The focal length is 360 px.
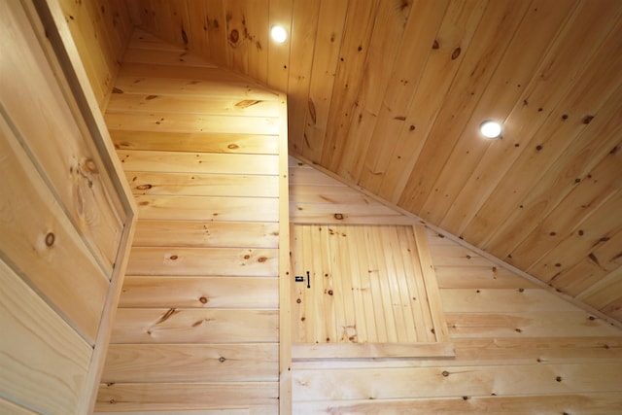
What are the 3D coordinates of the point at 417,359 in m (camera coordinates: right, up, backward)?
(0.54, -0.77, -1.84)

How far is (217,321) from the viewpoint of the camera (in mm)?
1409

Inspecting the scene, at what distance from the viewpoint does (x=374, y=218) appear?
7.64 feet

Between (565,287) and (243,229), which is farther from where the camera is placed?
(565,287)

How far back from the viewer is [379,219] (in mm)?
2330

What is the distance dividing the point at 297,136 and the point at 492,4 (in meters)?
1.35

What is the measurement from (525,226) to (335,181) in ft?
3.77

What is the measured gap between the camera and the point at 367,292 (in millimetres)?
2039

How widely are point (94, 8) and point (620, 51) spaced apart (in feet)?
7.75

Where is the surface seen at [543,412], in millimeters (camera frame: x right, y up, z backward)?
(1123, -990, -1754)

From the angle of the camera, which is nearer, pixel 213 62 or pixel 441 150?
pixel 441 150

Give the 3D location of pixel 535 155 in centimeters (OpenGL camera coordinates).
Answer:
(102, 24, -166)

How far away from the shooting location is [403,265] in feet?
7.11

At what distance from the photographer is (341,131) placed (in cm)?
223

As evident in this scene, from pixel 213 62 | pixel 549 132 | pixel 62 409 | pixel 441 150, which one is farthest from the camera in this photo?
pixel 213 62

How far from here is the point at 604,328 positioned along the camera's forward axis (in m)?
2.03

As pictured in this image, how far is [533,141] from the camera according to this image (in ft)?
5.34

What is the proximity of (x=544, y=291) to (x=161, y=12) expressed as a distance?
112 inches

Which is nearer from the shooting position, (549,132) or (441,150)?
(549,132)

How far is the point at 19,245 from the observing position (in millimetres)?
511

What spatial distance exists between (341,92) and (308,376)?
4.89ft

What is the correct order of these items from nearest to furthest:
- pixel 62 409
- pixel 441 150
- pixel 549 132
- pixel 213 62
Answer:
pixel 62 409 → pixel 549 132 → pixel 441 150 → pixel 213 62

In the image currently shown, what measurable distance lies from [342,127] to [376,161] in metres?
0.29
